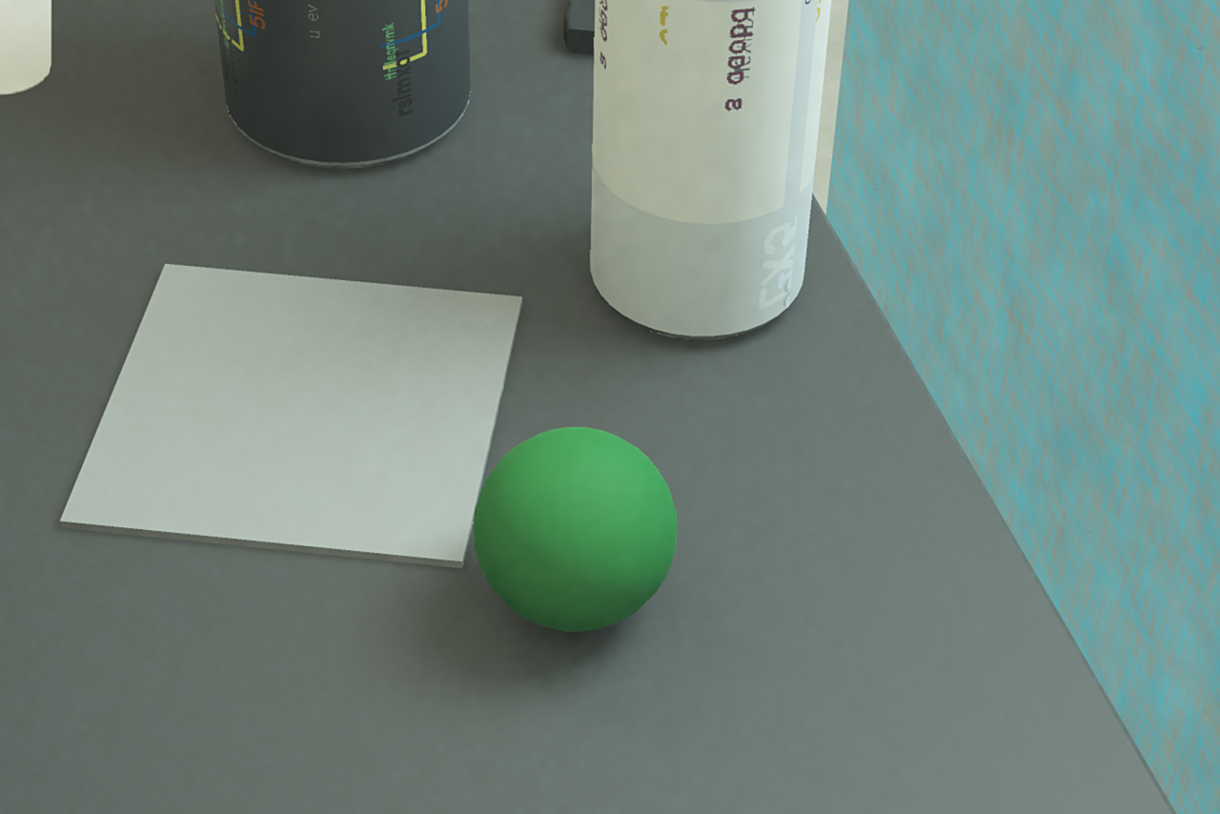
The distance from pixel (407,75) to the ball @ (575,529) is 0.174 metres.
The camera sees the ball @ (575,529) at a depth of 0.462 metres.
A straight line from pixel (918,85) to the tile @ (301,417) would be 0.986 metres long.
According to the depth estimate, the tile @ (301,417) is 0.535 metres from the camera.
